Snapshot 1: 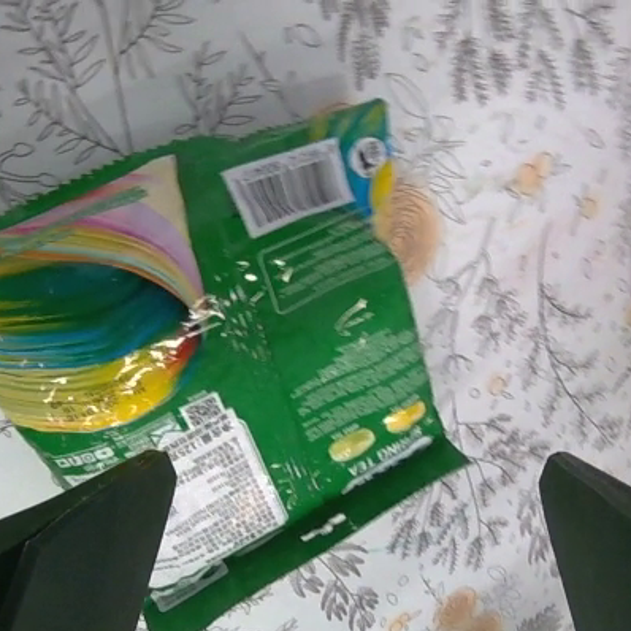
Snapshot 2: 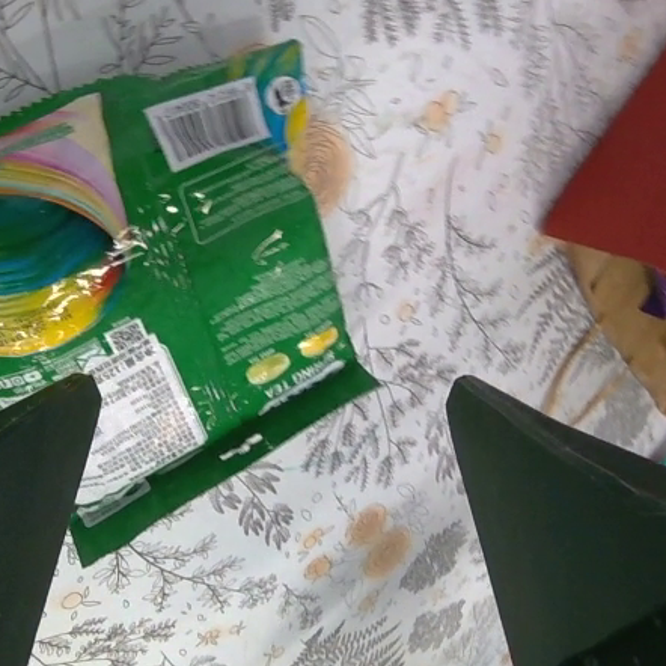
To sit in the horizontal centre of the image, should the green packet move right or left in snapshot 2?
right
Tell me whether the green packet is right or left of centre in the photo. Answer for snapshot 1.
left
